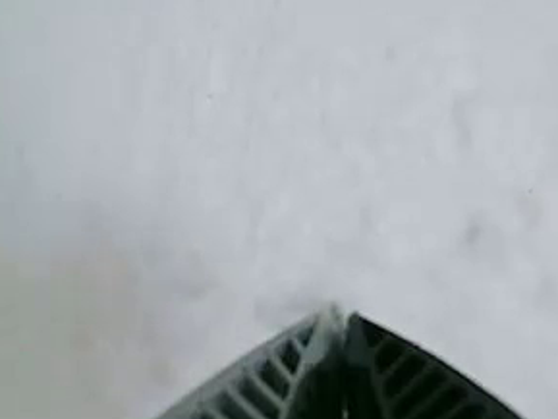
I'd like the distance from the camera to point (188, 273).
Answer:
approx. 213 millimetres
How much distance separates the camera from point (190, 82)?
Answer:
approx. 225 millimetres
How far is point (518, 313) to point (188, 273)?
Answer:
approx. 78 millimetres
